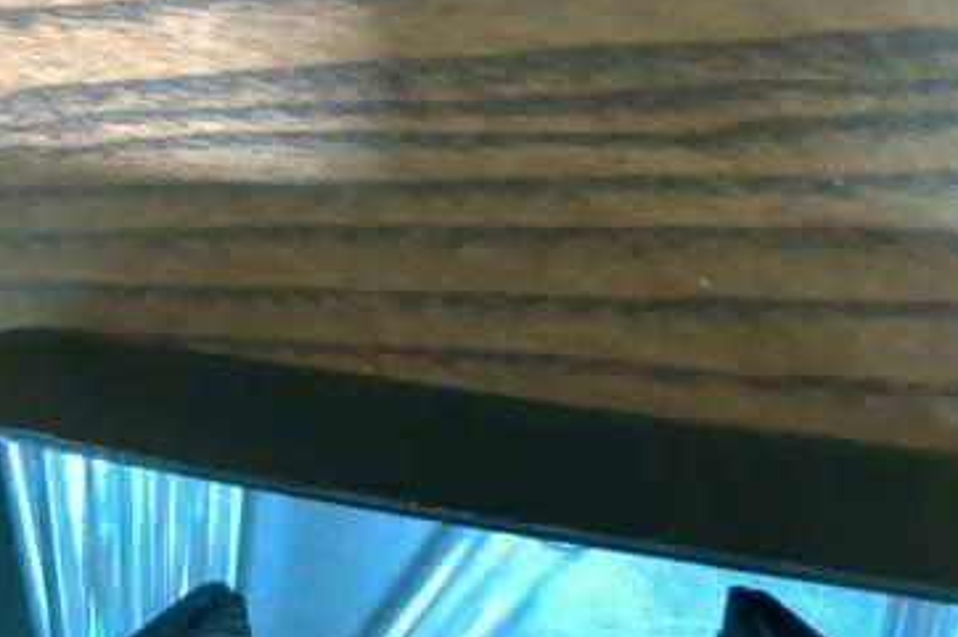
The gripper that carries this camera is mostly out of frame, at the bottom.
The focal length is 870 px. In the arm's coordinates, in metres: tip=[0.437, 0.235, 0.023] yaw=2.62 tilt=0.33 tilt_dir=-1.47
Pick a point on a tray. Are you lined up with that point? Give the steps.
Tray: pixel (432, 461)
Where the gripper would land: (550, 490)
Offset right in the picture ~ -0.006 m
Offset up in the picture ~ 0.019 m
Picture right, in the arm's axes = (cos(yaw), sin(yaw)) = (cos(2.62), sin(2.62)) = (-0.867, 0.498)
Picture up, in the arm's axes = (-sin(yaw), cos(yaw)) = (-0.498, -0.867)
Move = offset right * picture right + offset up * picture up = -0.006 * (-0.867, 0.498) + 0.019 * (-0.498, -0.867) = (-0.004, -0.019) m
Target = tip + move = (0.437, 0.235) + (-0.004, -0.019) = (0.433, 0.216) m
Length of the move = sqrt((-0.004)**2 + (-0.019)**2) = 0.019 m
Lined up (within 0.02 m)? 0.019 < 0.02, so yes
